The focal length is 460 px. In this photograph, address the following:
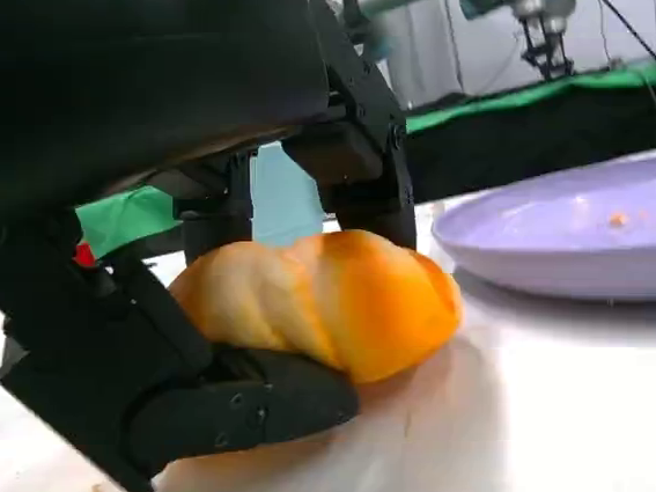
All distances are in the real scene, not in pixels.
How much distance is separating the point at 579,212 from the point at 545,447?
205 millimetres

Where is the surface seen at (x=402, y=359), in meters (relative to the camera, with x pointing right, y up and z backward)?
(0.020, -0.031, -0.126)

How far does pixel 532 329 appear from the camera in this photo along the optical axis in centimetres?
15.6

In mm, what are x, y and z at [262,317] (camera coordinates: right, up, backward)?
(-15, -17, -105)

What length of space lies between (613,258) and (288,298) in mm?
96

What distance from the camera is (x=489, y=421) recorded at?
0.114m

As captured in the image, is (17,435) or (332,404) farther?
(17,435)

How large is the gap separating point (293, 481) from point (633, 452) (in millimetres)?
75

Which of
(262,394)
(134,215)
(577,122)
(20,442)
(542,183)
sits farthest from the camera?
(134,215)

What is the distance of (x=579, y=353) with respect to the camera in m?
0.133

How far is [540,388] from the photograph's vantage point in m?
0.121

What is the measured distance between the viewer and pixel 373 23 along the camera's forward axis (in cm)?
127.4

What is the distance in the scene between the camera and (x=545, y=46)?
1.121 metres

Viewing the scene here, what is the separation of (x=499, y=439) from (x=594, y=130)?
767 millimetres

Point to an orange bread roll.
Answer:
(325,301)

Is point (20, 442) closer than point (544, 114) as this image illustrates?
Yes

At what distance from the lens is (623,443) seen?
0.309ft

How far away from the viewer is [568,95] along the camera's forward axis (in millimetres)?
732
